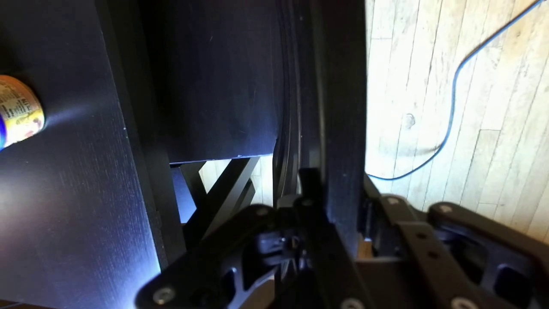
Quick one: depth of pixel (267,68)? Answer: I'd say 64.9 centimeters.
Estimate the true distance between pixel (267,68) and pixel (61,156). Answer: Estimated: 39.4 centimeters.
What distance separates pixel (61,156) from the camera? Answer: About 45.5 centimeters from the camera.
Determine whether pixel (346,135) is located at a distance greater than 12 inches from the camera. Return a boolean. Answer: False
